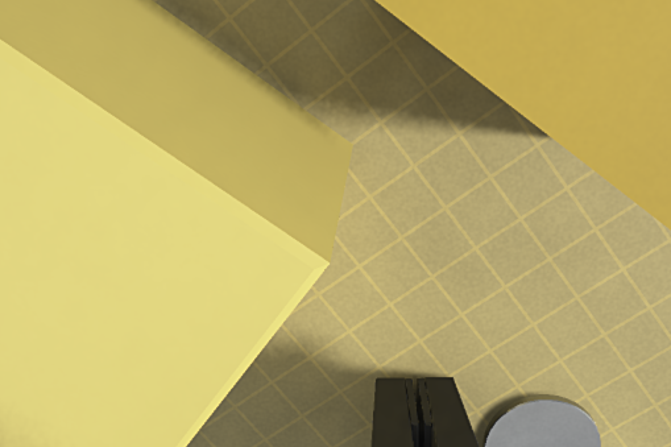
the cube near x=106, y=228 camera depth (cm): 6.3
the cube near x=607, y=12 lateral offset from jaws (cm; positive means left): -1.4
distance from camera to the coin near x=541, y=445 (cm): 12.8
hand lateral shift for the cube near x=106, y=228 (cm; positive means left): 3.5
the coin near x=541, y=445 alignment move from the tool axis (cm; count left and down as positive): -2.5, 0.3
